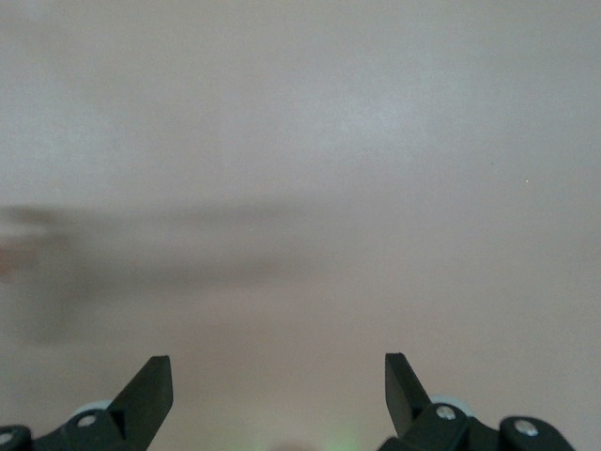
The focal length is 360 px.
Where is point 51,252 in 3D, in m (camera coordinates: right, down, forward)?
(-0.450, 0.045, 0.644)

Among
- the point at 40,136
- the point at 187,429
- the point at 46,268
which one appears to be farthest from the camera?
the point at 187,429

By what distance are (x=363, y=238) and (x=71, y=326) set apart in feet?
1.850

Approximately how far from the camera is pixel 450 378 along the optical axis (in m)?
0.672

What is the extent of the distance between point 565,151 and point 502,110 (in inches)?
4.96

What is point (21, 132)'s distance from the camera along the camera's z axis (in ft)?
1.974

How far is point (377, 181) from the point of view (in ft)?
1.980

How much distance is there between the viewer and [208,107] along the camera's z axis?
1.926 ft

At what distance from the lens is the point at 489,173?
595 mm

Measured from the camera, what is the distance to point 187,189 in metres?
0.615

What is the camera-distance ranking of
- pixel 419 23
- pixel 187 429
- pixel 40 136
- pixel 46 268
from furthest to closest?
pixel 187 429 → pixel 46 268 → pixel 40 136 → pixel 419 23

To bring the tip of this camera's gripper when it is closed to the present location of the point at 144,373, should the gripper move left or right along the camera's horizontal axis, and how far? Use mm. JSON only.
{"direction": "left", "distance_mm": 46}

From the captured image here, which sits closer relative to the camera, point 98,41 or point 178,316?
point 98,41

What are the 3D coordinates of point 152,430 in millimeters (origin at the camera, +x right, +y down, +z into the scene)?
(-54, 73, 128)

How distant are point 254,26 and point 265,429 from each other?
0.723m

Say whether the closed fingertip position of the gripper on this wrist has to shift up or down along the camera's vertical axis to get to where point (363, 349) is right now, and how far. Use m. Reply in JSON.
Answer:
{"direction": "down", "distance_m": 0.166}

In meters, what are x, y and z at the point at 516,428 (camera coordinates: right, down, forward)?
(0.056, 0.053, 0.095)

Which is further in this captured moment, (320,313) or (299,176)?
(320,313)

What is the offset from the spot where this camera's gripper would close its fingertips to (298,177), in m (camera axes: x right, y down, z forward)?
(0.003, -0.143, 0.442)

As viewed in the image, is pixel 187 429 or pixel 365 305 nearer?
pixel 365 305

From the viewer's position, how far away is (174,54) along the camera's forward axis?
1.876 feet

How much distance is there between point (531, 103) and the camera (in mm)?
571

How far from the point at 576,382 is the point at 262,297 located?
1.970ft

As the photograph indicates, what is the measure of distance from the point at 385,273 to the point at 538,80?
0.391 m

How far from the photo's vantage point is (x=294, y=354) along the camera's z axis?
0.672m

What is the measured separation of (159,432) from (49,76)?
67.7cm

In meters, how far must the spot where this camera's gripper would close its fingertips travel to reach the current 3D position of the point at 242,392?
0.595
